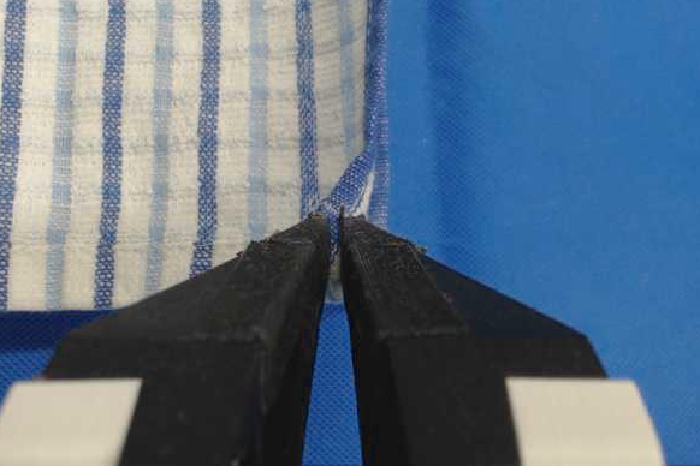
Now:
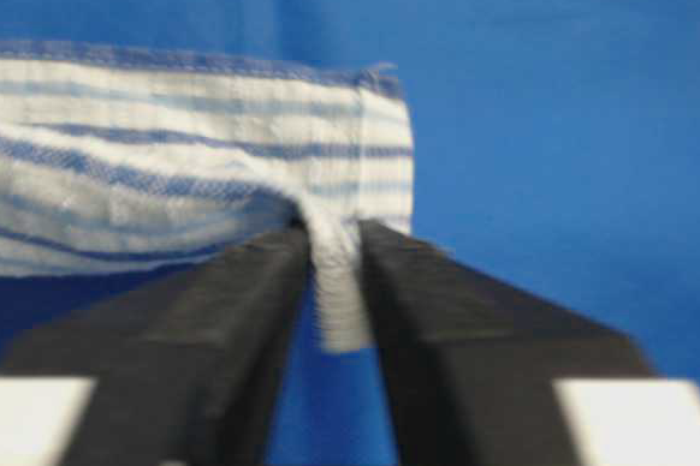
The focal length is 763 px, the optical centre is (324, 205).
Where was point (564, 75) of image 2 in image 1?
out of view
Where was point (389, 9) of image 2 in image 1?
out of view
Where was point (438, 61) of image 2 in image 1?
out of view
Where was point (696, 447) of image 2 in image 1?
on the gripper
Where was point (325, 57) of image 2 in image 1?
out of view
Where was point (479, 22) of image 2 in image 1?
out of view
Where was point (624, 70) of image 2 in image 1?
out of view
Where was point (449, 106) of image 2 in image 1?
out of view
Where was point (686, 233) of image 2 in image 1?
out of view
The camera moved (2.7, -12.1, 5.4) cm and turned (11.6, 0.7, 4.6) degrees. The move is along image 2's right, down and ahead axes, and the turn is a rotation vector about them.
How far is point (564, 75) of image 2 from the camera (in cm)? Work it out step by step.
Same point in image 1: out of view, so can't triangulate
Depth by eye: about 26.2 cm
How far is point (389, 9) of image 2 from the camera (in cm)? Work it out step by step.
Same point in image 1: out of view, so can't triangulate
Depth by eye: about 26.4 cm
